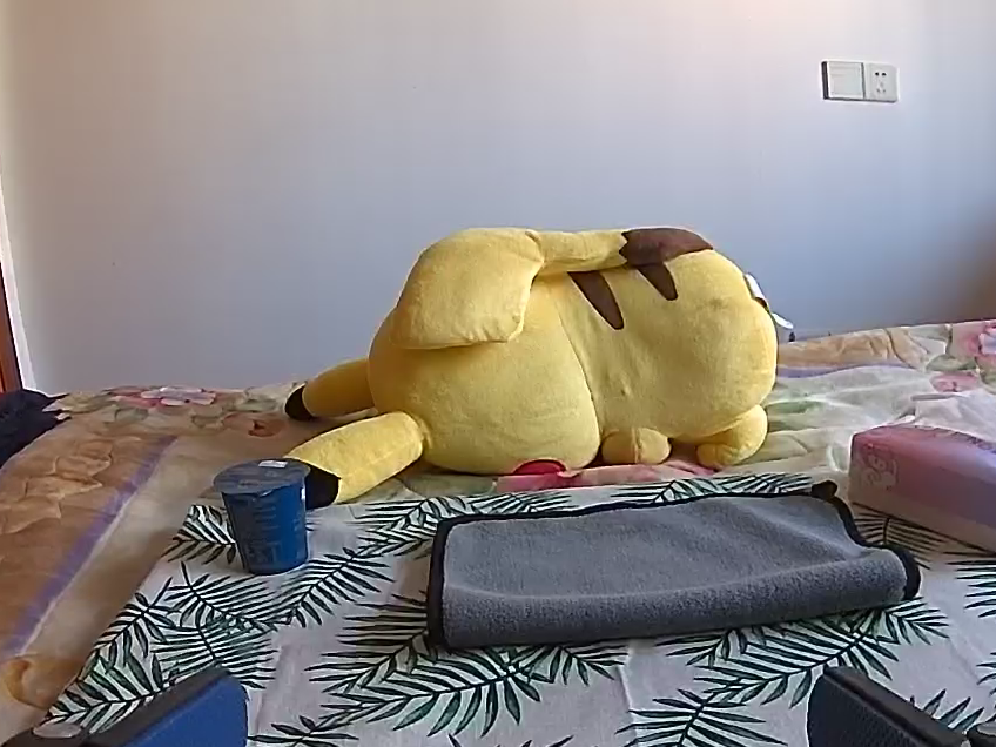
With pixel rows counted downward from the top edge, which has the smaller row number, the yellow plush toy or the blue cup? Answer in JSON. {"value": "the yellow plush toy"}
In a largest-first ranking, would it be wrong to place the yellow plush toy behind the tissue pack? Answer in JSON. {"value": "yes"}
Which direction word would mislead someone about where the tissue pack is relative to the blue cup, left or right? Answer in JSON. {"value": "left"}
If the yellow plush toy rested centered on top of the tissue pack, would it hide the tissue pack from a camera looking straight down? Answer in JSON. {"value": "yes"}
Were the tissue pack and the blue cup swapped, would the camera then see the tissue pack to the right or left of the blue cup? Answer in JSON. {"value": "left"}
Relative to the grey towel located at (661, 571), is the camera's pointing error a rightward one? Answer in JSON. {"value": "no"}
